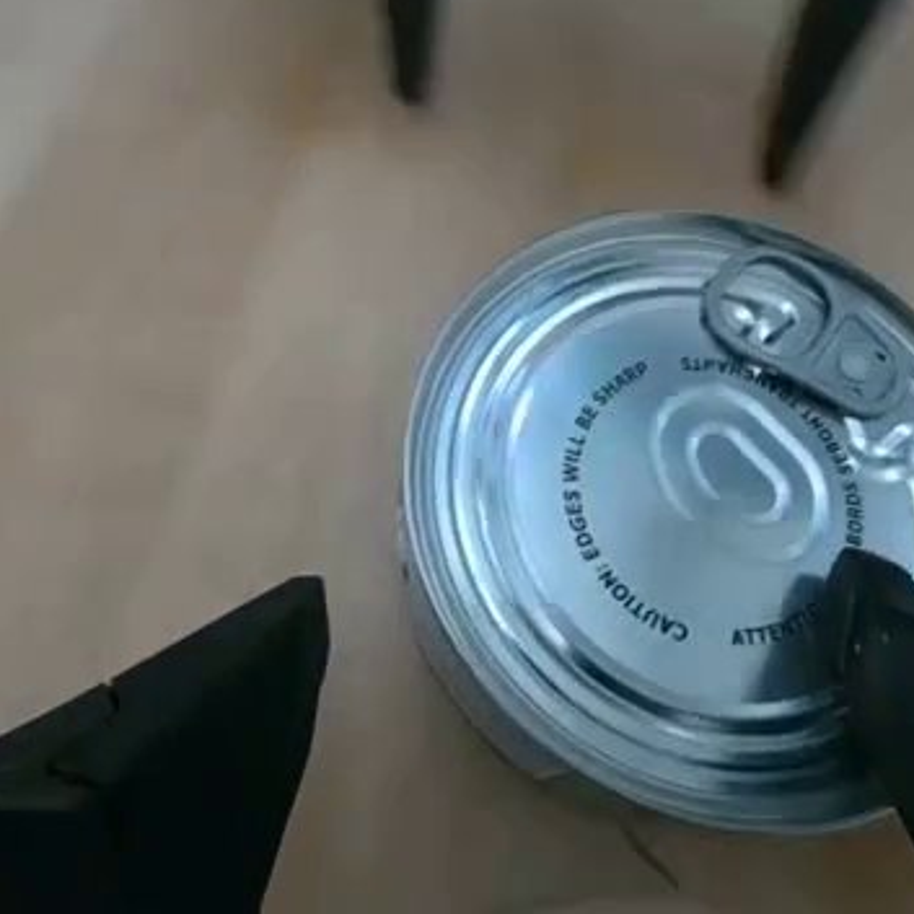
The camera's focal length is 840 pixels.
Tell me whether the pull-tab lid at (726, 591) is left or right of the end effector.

right

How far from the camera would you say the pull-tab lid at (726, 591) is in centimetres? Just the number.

10.4

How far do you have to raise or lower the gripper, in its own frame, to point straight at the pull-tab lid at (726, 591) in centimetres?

up: 0.4

